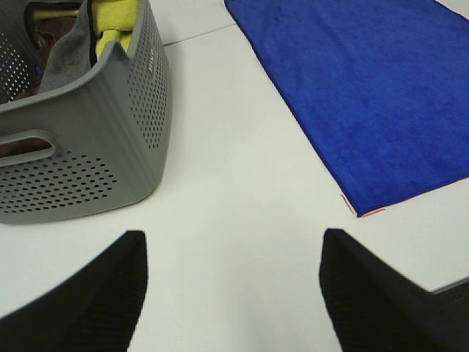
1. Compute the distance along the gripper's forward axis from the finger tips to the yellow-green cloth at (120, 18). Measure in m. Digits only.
0.412
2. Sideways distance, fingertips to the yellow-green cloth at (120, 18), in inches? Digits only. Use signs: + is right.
-5.6
